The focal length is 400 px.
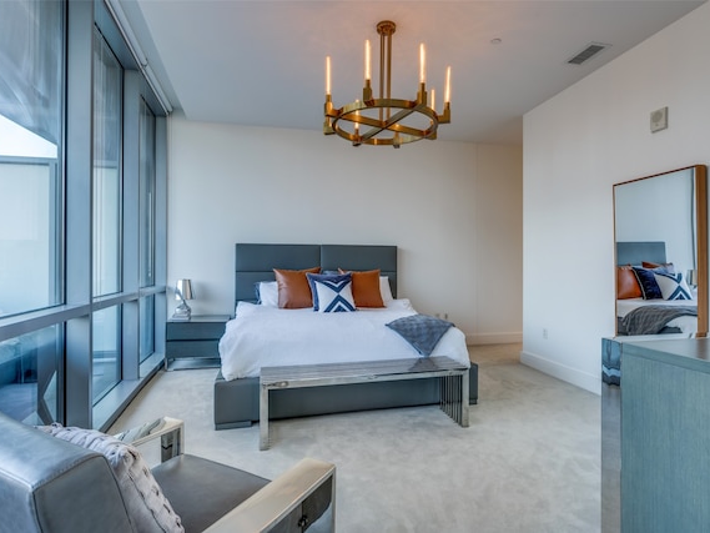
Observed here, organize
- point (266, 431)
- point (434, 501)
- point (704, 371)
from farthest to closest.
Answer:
point (266, 431) → point (434, 501) → point (704, 371)

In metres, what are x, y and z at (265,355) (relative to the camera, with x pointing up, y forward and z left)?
(-0.64, 2.95, 0.65)

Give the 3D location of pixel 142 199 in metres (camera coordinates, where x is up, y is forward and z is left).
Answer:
(0.72, 4.33, 2.25)

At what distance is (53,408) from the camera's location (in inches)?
97.2

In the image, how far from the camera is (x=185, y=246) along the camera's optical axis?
497 cm

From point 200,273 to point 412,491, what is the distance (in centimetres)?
383

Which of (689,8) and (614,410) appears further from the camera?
(689,8)

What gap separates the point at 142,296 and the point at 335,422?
2326 mm

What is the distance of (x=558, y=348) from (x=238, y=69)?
403 cm

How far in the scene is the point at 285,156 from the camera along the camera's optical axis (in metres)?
5.19

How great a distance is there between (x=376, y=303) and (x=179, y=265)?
8.09 ft

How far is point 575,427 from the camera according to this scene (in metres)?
2.84

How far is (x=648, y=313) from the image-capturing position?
9.89ft

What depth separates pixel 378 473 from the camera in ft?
7.32

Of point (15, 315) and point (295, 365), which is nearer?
point (15, 315)

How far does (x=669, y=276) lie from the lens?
9.40ft

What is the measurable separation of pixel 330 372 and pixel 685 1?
336 cm

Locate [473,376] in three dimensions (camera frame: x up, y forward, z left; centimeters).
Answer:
(-89, 326, -97)

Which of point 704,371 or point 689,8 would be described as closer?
point 704,371

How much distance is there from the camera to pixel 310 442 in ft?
8.60

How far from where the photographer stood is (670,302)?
2858 millimetres

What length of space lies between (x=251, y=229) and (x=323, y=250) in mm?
951

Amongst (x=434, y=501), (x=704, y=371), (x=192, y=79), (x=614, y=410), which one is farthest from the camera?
(x=192, y=79)
